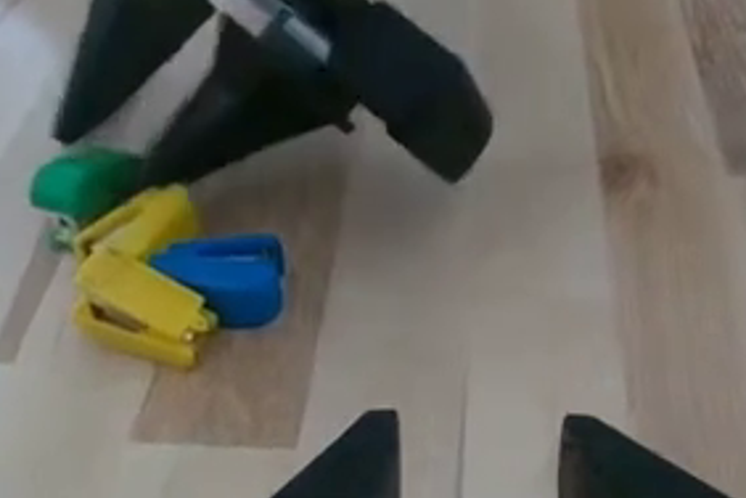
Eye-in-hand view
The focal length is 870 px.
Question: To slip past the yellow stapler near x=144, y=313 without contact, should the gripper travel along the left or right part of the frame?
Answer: Right

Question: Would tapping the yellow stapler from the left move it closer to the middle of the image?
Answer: Yes

